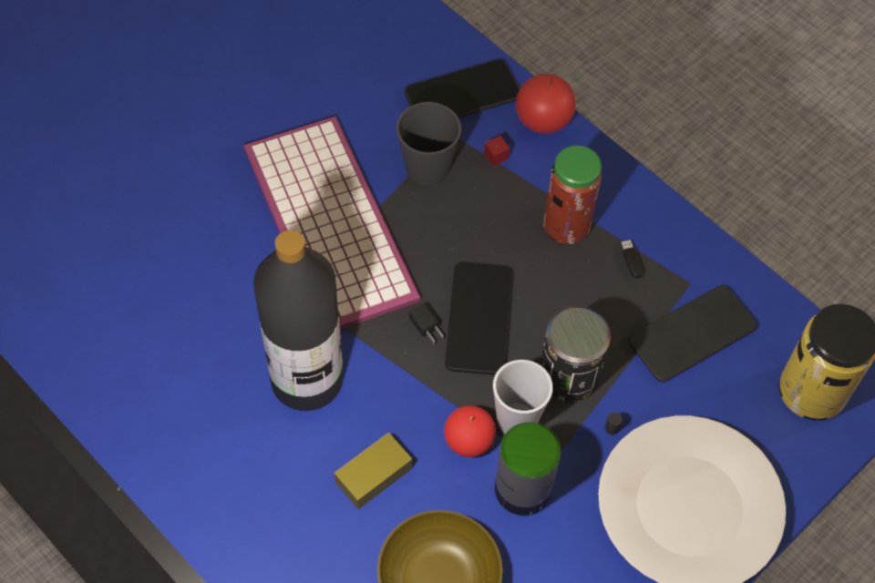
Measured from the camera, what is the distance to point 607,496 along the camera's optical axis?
163.6 centimetres

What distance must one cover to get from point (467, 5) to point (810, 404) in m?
1.502

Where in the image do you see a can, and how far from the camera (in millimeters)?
(575, 352), 1622 millimeters

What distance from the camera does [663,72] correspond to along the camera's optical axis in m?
2.856

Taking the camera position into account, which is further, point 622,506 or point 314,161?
point 314,161

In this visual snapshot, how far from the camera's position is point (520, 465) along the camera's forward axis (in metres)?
1.539

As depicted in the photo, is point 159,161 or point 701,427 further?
point 159,161

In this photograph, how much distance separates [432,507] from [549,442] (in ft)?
0.582

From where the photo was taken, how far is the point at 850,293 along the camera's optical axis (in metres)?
2.608

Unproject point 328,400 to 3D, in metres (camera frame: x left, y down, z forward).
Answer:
(0.130, 0.130, 1.697)

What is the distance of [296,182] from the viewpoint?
6.054ft

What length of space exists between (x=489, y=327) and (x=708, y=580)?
1.318 ft

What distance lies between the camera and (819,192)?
2718 millimetres

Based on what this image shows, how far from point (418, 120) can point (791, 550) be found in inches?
40.66

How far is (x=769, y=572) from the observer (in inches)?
92.06

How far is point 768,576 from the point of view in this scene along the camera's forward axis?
233.5 centimetres

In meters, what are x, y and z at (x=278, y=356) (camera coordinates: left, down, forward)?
(0.178, 0.073, 1.590)

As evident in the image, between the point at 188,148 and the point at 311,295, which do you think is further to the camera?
the point at 188,148

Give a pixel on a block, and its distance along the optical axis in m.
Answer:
(373, 471), 1.631 m
